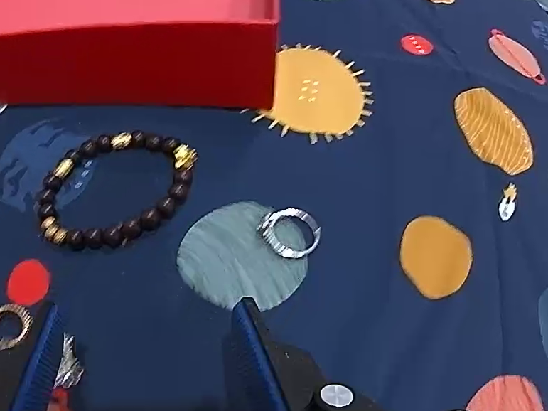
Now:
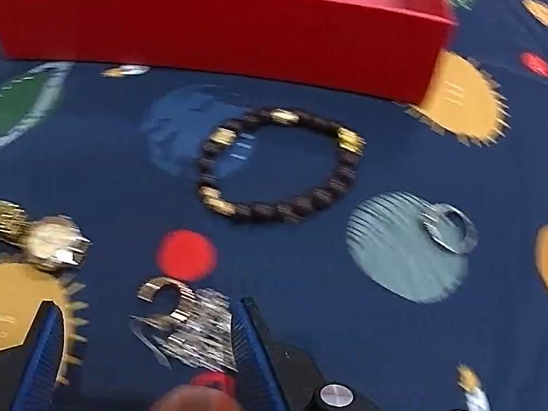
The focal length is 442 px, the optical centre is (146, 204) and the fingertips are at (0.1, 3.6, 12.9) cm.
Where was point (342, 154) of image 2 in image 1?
[177, 171]
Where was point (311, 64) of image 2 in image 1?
[147, 86]
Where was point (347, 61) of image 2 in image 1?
[179, 78]
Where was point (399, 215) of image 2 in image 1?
[235, 226]
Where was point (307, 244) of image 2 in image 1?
[136, 265]
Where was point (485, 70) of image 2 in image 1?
[351, 61]
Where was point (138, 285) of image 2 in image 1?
out of view
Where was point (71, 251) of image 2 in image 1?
out of view
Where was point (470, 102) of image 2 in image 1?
[328, 97]
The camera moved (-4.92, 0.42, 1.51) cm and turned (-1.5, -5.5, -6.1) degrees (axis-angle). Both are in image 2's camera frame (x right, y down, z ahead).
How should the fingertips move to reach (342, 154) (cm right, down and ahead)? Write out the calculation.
Match in image 1: (177, 171)
Lens distortion: too large to triangulate
Estimated depth ≈ 17.0 cm
Right of the camera ≈ 8.2 cm
Down from the camera ≈ -2.1 cm
From the fingertips = (right, down, depth) − fingertips = (8.2, -2.1, 17.0) − (0.1, 3.6, 12.9) = (8.1, -5.7, 4.1) cm
If I closed now, would that point be between the fingertips? no
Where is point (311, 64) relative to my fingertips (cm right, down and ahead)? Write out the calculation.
Match in image 1: (147, 86)
Lens distortion: too large to triangulate
Estimated depth ≈ 18.4 cm
Right of the camera ≈ 7.5 cm
Down from the camera ≈ -6.4 cm
From the fingertips = (right, down, depth) − fingertips = (7.5, -6.4, 18.4) − (0.1, 3.6, 12.9) = (7.4, -10.0, 5.5) cm
If I closed now, would that point be between the fingertips? no
